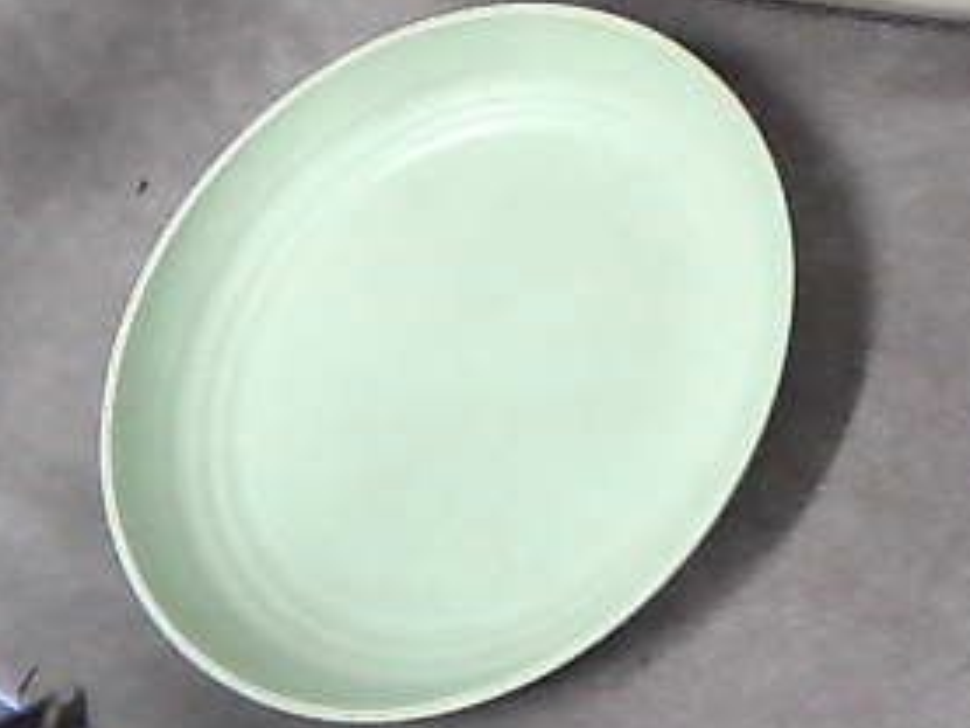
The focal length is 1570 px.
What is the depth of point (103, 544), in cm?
45.5
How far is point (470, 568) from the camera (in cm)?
39.7
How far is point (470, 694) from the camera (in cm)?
36.3
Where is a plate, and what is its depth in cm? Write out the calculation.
Position in the image: (446, 362)
Edges: (171, 640), (723, 88)
Apparent size = sqrt((723 - 171)^2 + (640 - 88)^2) = 781 px
True size: about 19.9 cm
Depth = focal length * true size / apparent size = 1570 * 19.9 / 781 = 40.0 cm
